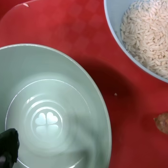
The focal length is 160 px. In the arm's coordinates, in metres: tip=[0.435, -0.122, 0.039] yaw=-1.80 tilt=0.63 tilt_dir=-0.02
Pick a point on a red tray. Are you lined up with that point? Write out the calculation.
Red tray: pixel (109, 66)
Going straight down, the gripper lands at: (96, 133)
Error right in the picture: about 0.007 m
Error up in the picture: about 0.054 m
Picture right, in the arm's axes = (cos(yaw), sin(yaw)) = (cos(-1.80), sin(-1.80)) = (-0.227, -0.974)
Picture up, in the arm's axes = (-sin(yaw), cos(yaw)) = (0.974, -0.227)
Move = error right * picture right + error up * picture up = 0.007 * (-0.227, -0.974) + 0.054 * (0.974, -0.227) = (0.051, -0.019) m
New position = tip + move = (0.435, -0.122) + (0.051, -0.019) = (0.486, -0.141) m
Distance to move = sqrt(0.051^2 + (-0.019)^2) = 0.054 m
Lined up (within 0.02 m)? 0.054 >= 0.02, so no
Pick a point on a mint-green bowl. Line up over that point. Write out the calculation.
Mint-green bowl: pixel (37, 105)
Going straight down, the gripper lands at: (96, 133)
Error right in the picture: about -0.060 m
Error up in the picture: about 0.019 m
Picture right, in the arm's axes = (cos(yaw), sin(yaw)) = (cos(-1.80), sin(-1.80)) = (-0.227, -0.974)
Picture up, in the arm's axes = (-sin(yaw), cos(yaw)) = (0.974, -0.227)
Move = error right * picture right + error up * picture up = -0.060 * (-0.227, -0.974) + 0.019 * (0.974, -0.227) = (0.032, 0.054) m
New position = tip + move = (0.435, -0.122) + (0.032, 0.054) = (0.467, -0.068) m
Distance to move = sqrt(0.032^2 + 0.054^2) = 0.063 m
Lined up already (within 0.02 m)? 0.063 >= 0.02, so no
